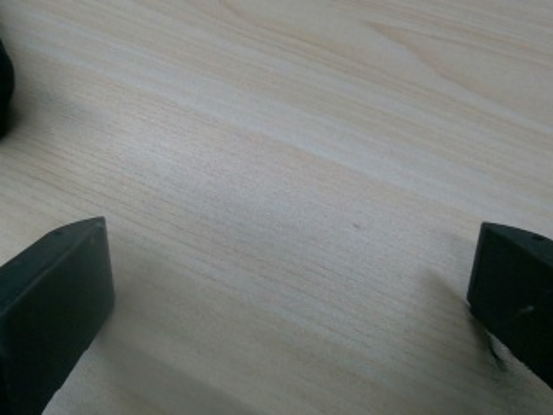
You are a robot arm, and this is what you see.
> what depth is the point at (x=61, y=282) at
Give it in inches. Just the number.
2.4
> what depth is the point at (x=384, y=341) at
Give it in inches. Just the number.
3.7
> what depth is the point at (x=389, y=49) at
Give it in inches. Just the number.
5.7
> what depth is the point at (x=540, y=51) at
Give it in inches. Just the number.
5.9
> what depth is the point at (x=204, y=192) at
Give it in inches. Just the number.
4.4
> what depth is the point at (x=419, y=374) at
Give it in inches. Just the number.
3.6
